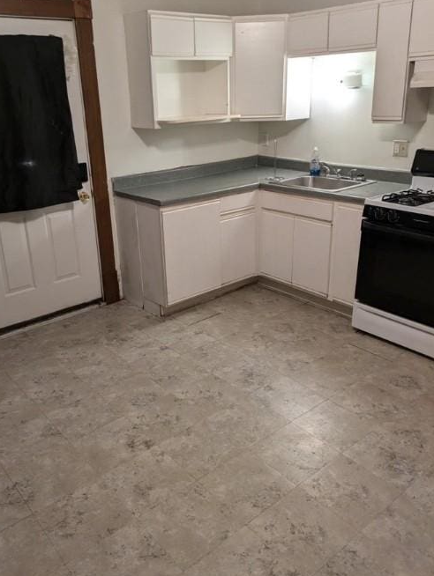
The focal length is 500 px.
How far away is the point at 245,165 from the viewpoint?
4613mm

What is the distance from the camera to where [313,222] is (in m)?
3.64

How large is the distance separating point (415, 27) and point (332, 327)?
1.97 meters

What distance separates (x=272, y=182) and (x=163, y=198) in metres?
0.95

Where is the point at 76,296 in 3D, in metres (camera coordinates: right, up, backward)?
(-1.08, -0.06, -3.82)

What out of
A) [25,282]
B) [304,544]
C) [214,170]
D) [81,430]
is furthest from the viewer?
[214,170]

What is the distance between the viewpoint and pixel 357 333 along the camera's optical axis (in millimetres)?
3450

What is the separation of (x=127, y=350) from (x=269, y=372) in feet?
3.11

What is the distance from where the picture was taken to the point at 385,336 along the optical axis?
10.8 ft

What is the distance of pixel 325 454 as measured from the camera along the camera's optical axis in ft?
7.67

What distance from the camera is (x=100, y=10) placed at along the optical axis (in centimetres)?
337

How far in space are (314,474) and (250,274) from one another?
2.16m

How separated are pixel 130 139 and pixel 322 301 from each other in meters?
1.92

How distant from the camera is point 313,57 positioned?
12.7ft

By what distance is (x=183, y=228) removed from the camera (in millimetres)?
3552

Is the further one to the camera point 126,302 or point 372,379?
point 126,302

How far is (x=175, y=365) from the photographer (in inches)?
122

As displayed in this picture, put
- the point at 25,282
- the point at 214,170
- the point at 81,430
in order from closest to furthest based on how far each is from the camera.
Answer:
the point at 81,430, the point at 25,282, the point at 214,170

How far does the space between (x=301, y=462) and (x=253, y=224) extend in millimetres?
2177

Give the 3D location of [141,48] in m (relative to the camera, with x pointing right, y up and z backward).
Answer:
(-0.53, 1.67, -3.44)

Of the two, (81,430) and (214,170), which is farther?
(214,170)

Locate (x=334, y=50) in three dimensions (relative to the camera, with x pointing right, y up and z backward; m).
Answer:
(0.82, 1.66, -3.47)
